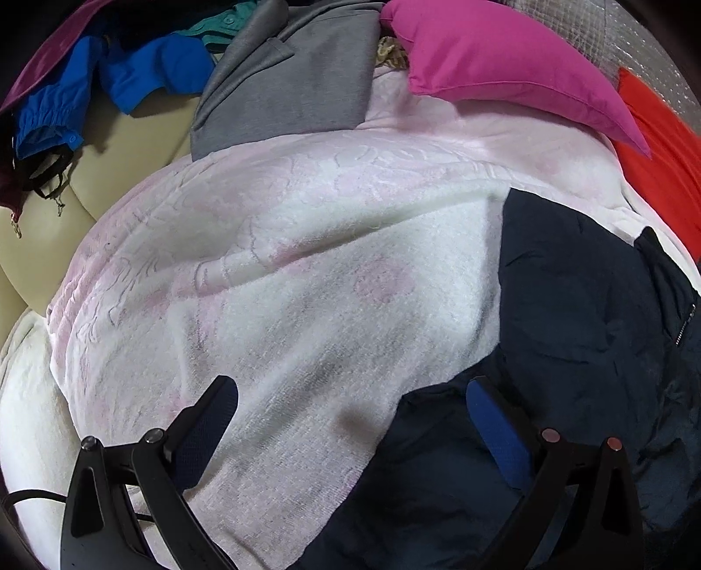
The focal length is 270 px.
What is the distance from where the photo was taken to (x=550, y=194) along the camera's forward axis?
0.240m

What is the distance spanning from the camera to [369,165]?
0.815 ft

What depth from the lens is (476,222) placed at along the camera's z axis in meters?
0.203

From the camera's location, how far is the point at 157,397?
0.493 ft

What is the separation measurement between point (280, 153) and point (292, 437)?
0.948ft

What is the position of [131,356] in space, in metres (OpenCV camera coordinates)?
(-0.183, 0.047, 0.167)

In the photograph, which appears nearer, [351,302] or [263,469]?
[263,469]

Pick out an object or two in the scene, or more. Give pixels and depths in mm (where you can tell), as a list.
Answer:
- beige sofa [109,175]
- blue garment [131,83]
- white-pink blanket [285,262]: 190 mm
- grey garment [288,83]: 270 mm
- red cushion [661,166]
- magenta pillow [503,65]

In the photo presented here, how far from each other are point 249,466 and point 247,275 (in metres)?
0.129

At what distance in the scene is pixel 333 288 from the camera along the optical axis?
177mm

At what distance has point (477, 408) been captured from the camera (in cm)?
9.5

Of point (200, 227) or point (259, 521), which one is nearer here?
point (259, 521)

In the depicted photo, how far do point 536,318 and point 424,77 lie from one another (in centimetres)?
23.7

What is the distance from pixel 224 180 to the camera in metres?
0.260

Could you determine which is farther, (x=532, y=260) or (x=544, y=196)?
(x=544, y=196)

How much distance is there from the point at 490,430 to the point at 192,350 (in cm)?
18.2

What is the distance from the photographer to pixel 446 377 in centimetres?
14.8

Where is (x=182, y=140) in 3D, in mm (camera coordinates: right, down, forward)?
(-250, -238, 290)
